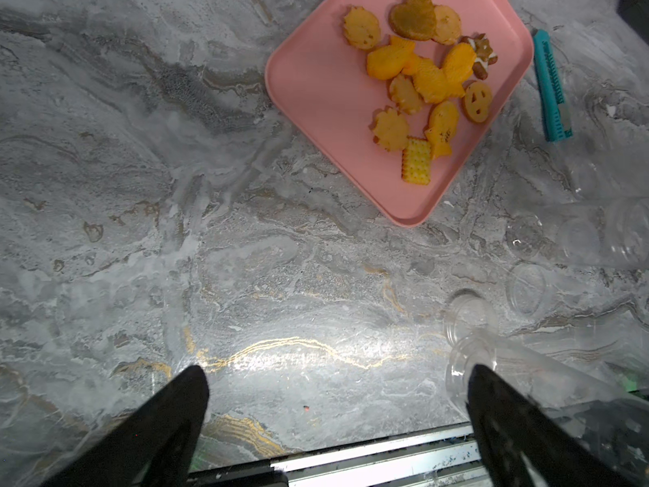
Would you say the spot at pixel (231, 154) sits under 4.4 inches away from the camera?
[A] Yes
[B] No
B
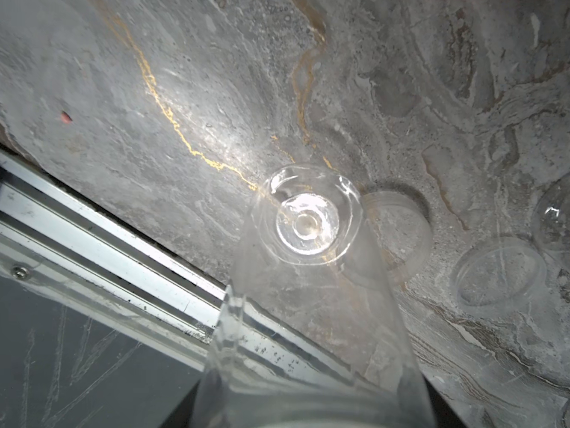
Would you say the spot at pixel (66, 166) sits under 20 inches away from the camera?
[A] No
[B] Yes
B
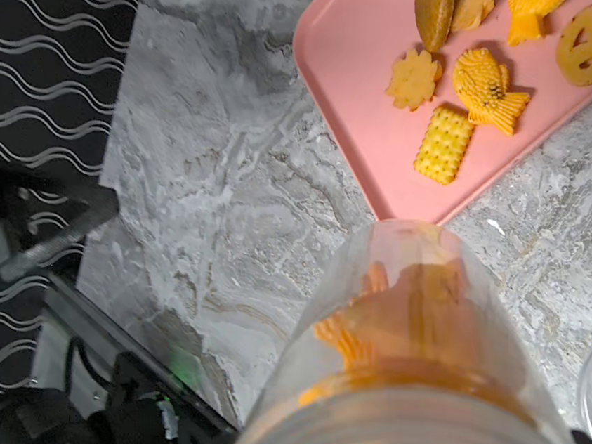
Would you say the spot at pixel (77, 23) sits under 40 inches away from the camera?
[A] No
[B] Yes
B
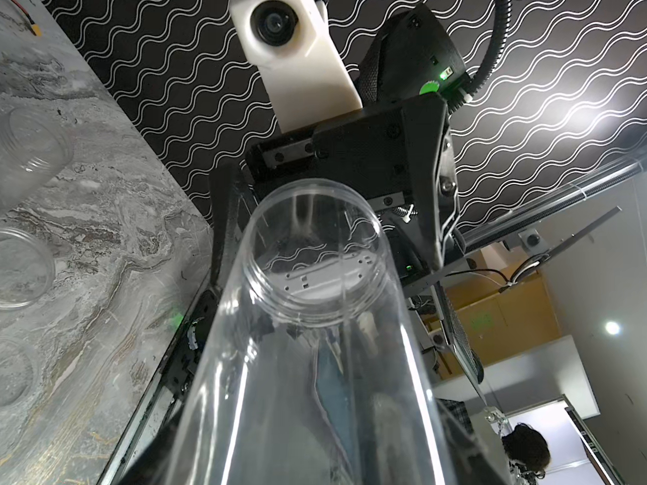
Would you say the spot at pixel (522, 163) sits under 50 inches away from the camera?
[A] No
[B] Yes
B
